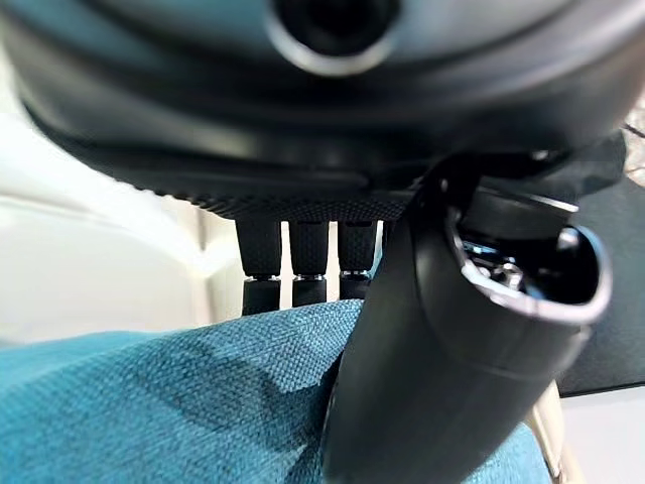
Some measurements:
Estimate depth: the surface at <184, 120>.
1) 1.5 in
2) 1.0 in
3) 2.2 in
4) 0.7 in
3)

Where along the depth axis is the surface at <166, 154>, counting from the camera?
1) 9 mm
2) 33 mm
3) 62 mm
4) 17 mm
3)

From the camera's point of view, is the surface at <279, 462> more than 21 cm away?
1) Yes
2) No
2)

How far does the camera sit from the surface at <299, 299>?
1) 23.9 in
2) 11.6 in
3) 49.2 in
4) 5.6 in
4)

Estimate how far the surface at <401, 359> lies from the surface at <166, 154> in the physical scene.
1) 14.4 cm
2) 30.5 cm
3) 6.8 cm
3)

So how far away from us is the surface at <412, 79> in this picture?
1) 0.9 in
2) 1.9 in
2)

